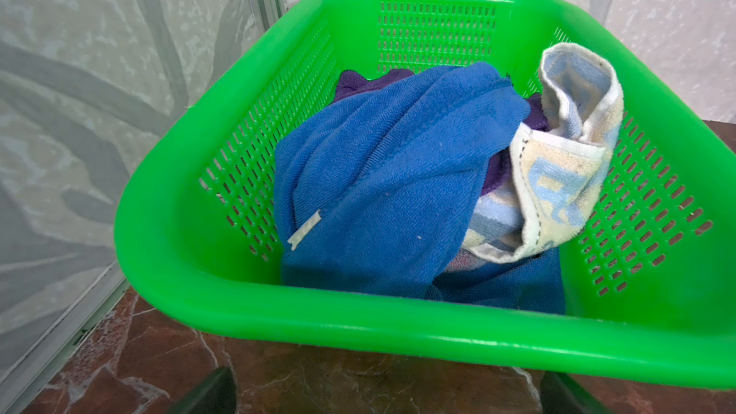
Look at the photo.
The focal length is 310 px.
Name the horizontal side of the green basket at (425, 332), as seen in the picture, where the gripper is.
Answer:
left
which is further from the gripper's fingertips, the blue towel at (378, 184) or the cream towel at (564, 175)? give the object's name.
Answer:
the cream towel
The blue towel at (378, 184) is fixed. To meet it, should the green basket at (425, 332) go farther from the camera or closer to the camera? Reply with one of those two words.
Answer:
farther
